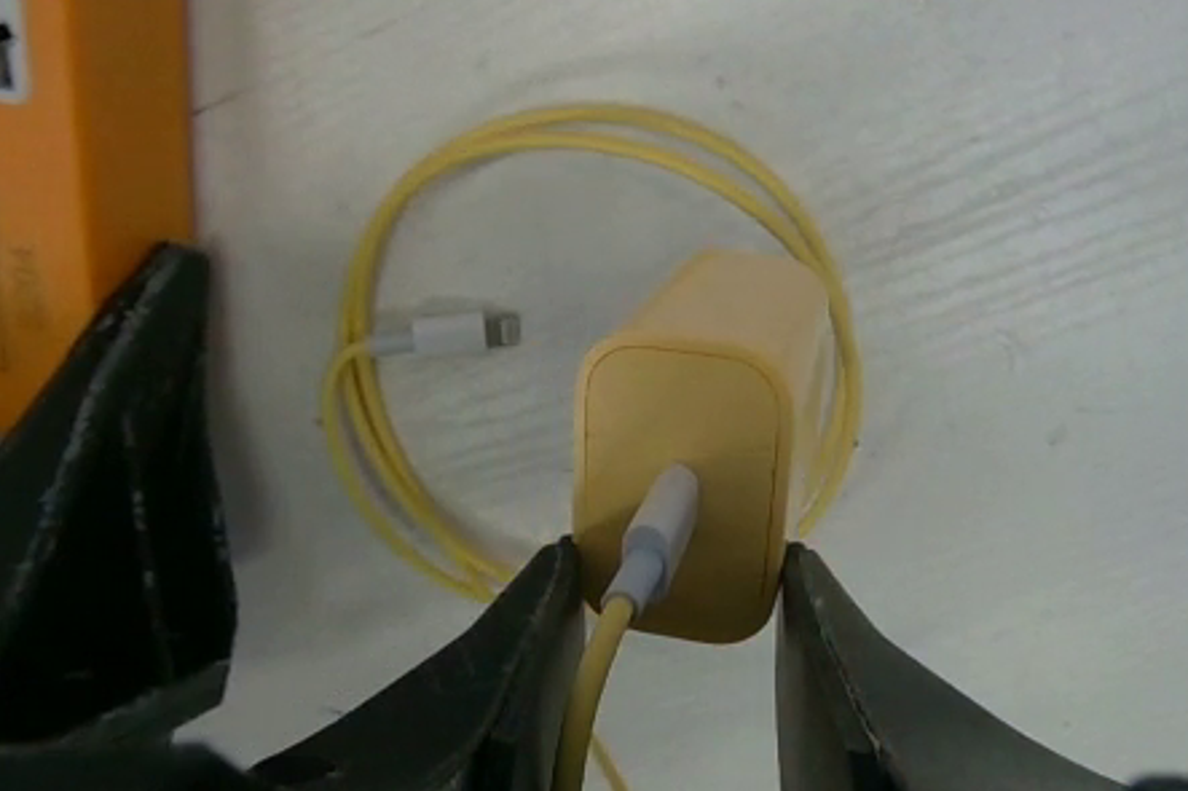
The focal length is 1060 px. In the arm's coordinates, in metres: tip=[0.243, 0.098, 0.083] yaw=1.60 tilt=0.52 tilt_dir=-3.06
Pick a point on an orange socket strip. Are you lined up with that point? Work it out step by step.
Orange socket strip: pixel (1, 1)
Going straight down, the gripper lands at: (682, 575)
Offset right in the image ≈ -0.107 m
Offset up in the image ≈ 0.078 m
Image right, in the arm's axes = (cos(yaw), sin(yaw)) = (cos(1.60), sin(1.60)) = (-0.029, 1.000)
Image up, in the arm's axes = (-sin(yaw), cos(yaw)) = (-1.000, -0.029)
Move = offset right × image right + offset up × image up = -0.107 × (-0.029, 1.000) + 0.078 × (-1.000, -0.029) = (-0.075, -0.109) m
New position = tip + move = (0.243, 0.098) + (-0.075, -0.109) = (0.168, -0.011) m
Distance to move = √((-0.075)² + (-0.109)²) = 0.132 m
Lined up (within 0.02 m)? 0.132 ≥ 0.02, so no
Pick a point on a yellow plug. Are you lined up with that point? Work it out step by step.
Yellow plug: pixel (709, 384)
Going straight down, the gripper lands at: (682, 575)
Offset right in the image ≈ 0.004 m
Offset up in the image ≈ 0.032 m
Image right, in the arm's axes = (cos(yaw), sin(yaw)) = (cos(1.60), sin(1.60)) = (-0.029, 1.000)
Image up, in the arm's axes = (-sin(yaw), cos(yaw)) = (-1.000, -0.029)
Move = offset right × image right + offset up × image up = 0.004 × (-0.029, 1.000) + 0.032 × (-1.000, -0.029) = (-0.032, 0.003) m
New position = tip + move = (0.243, 0.098) + (-0.032, 0.003) = (0.211, 0.101) m
Distance to move = √((-0.032)² + 0.003²) = 0.032 m
Lined up (within 0.02 m)? 0.032 ≥ 0.02, so no
